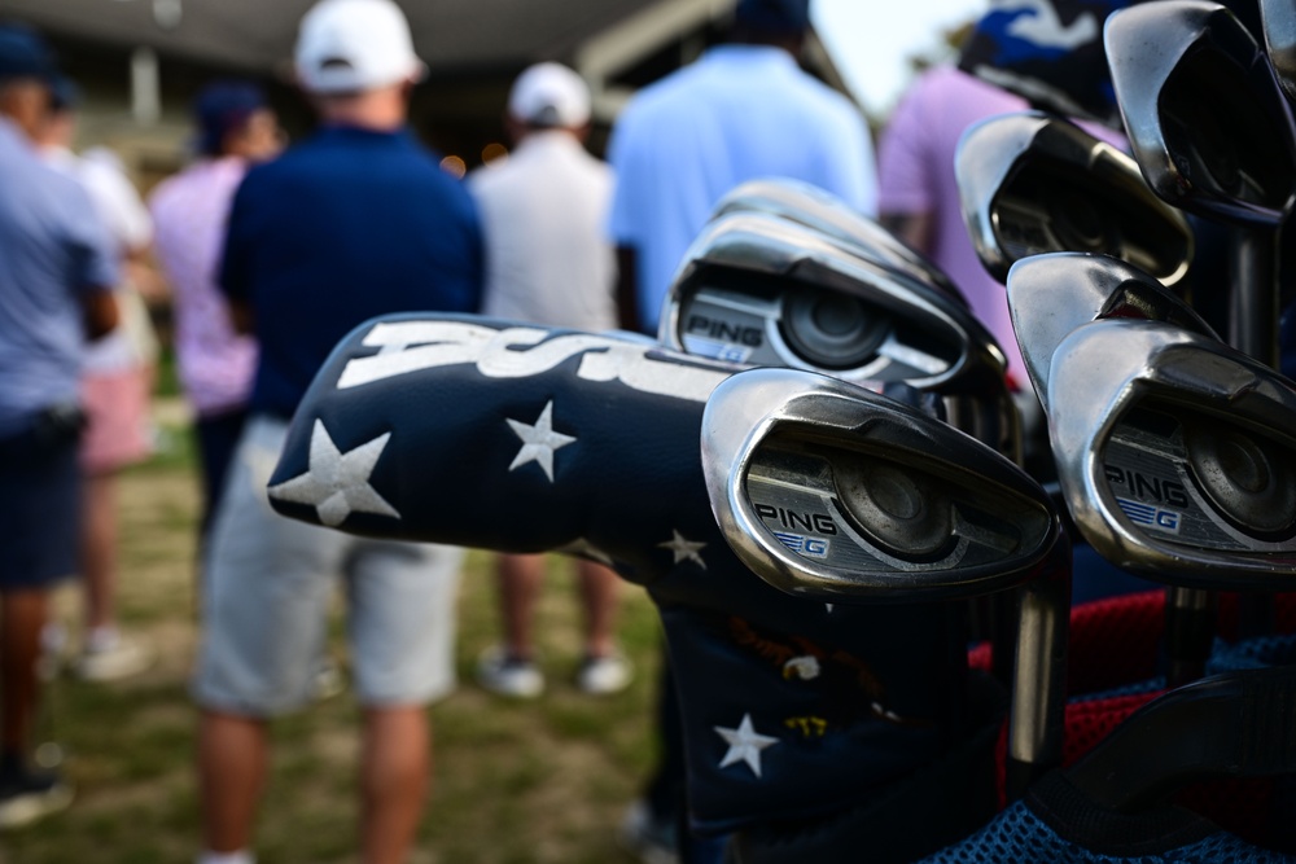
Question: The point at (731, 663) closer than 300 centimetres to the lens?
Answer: yes

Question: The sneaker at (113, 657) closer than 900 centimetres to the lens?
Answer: yes

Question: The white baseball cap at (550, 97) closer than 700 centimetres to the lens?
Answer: yes

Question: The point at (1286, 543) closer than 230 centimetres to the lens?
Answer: yes

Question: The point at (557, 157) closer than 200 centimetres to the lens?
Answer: no

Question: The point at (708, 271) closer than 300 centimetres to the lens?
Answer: yes

